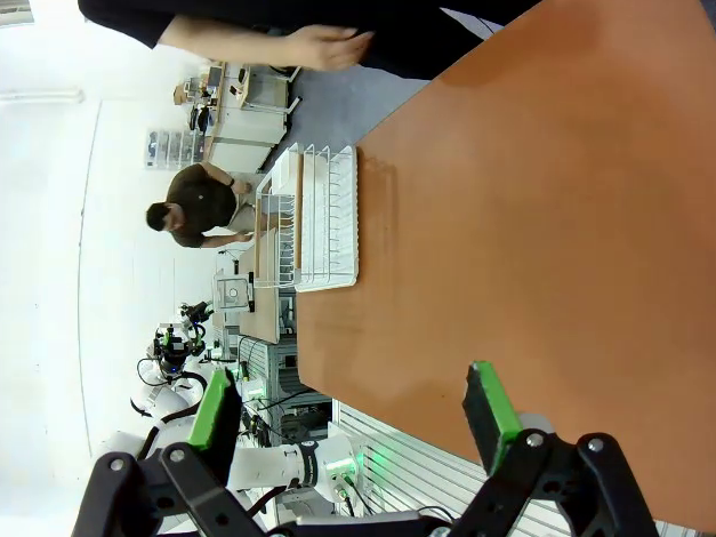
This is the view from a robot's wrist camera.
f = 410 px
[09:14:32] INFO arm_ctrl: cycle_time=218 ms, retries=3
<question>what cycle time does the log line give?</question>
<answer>218 ms</answer>
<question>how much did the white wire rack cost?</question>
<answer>i can't tell the price of the rack from a photo.</answer>
<question>Depth reading at point column 251, row 353? Tell me briefly.</question>
<answer>Point column 251, row 353 appears at a camera distance of 8.1ft.</answer>
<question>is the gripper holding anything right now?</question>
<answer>no, its jaws are open and there's nothing between them.</answer>
<question>What's the distance from my viewpoint to point column 501, row 64? Use a full sentence.</question>
<answer>Relative to the camera, point column 501, row 64 sits at a depth of 1.6ft.</answer>
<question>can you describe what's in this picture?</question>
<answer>it's a sideways view of a workshop or lab with an open black gripper with green pads, a brown tabletop, a white wire rack, some robot equipment and people in dark shirts.</answer>
<question>From where this photo was taken, how far away is the table near column 540, row 223? Use a full sentence.</question>
<answer>The table near column 540, row 223 has a depth from the camera of 1.5ft.</answer>
